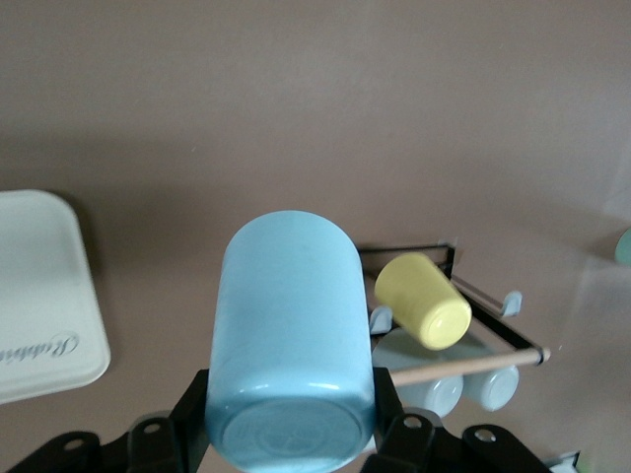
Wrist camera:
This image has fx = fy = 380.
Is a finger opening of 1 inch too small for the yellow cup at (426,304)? yes
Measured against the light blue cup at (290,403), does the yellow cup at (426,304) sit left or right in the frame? right
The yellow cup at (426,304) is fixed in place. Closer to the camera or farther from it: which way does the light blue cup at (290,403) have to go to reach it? farther
